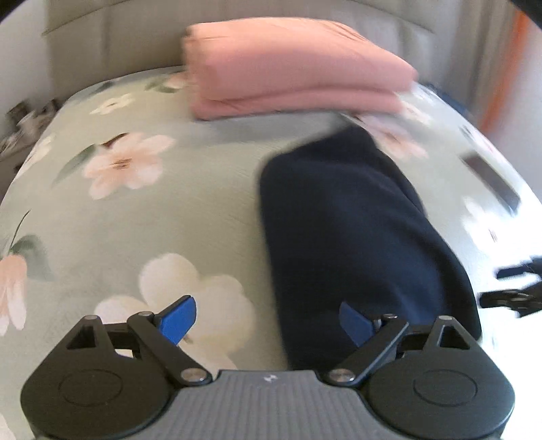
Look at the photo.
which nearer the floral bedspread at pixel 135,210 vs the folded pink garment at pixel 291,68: the floral bedspread
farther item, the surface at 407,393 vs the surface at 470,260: the surface at 470,260
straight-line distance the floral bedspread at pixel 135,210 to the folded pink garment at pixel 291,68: 44.4cm
